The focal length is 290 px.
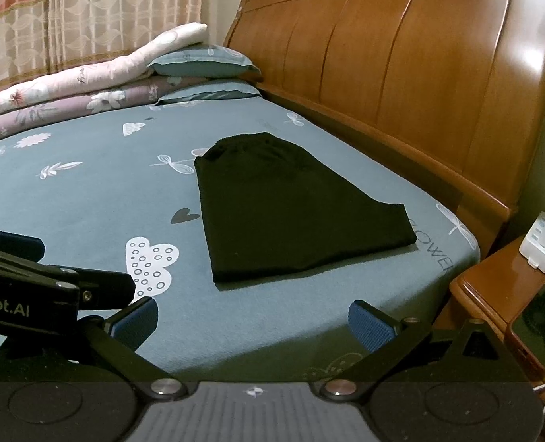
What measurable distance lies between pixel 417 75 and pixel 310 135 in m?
0.328

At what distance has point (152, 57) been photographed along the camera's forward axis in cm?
96.3

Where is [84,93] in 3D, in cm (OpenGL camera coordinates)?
(-75.9, 53.6, -94.3)

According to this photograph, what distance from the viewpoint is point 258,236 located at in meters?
0.347

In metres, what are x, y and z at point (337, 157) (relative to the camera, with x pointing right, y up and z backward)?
(0.144, 0.140, -0.632)

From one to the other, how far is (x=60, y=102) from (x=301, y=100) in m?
0.951

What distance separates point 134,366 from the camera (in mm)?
62

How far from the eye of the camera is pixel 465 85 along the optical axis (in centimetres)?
40.7

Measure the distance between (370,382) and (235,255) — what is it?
0.887ft

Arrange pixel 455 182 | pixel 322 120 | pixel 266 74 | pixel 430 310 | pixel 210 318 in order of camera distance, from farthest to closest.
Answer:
1. pixel 266 74
2. pixel 322 120
3. pixel 455 182
4. pixel 430 310
5. pixel 210 318

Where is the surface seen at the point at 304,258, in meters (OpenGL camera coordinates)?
(0.036, -0.042, -0.329)

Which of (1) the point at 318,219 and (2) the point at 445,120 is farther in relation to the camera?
(2) the point at 445,120

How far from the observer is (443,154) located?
1.545 feet

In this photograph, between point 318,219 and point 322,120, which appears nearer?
point 318,219

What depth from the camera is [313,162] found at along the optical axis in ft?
1.633

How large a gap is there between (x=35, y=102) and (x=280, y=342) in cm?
129.9

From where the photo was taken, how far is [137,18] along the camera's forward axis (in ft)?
6.182

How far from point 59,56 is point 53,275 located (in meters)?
2.777

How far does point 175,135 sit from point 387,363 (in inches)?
29.78

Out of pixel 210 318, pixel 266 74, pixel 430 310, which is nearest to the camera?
pixel 210 318

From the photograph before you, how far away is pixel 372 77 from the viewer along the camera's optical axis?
0.612 metres

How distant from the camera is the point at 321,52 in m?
0.784

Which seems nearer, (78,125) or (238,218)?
(238,218)
